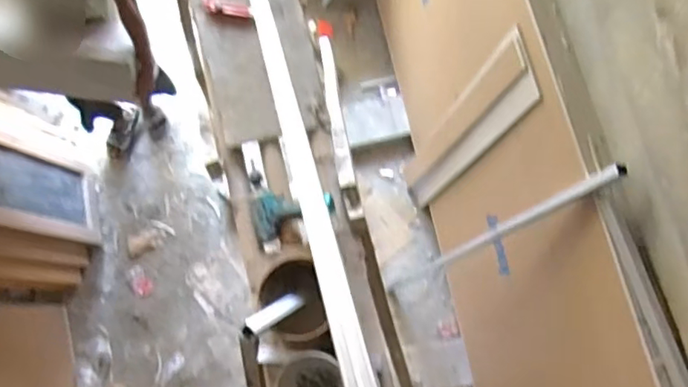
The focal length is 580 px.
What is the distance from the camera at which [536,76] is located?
1.629 m

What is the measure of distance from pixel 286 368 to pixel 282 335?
7.0cm

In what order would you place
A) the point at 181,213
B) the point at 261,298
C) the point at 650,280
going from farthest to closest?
the point at 181,213 > the point at 650,280 > the point at 261,298

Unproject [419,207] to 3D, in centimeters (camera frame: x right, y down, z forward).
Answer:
(35.6, 6.5, 275.3)

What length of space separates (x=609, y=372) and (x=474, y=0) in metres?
1.284

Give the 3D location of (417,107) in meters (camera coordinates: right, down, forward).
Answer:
(0.338, -0.392, 2.664)

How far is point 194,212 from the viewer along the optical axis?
284.8cm

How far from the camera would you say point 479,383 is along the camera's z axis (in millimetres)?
2468

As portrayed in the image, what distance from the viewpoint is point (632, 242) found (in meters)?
1.445

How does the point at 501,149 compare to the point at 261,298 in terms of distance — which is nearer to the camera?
the point at 261,298

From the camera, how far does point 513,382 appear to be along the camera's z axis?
2.175 meters

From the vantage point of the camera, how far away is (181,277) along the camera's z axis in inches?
108.58

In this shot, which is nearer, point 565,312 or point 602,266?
point 602,266

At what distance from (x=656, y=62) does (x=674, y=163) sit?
0.221 meters

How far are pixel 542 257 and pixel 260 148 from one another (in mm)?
948

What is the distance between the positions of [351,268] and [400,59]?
5.464ft

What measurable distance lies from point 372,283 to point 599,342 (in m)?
0.664

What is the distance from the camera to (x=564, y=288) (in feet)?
5.710

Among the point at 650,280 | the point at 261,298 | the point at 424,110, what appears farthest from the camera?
the point at 424,110

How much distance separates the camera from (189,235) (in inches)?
110.82

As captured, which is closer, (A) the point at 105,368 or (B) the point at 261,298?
(B) the point at 261,298

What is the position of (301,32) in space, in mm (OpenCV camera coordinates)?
(-115, -433, 1571)

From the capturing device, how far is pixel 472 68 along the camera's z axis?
7.157 feet
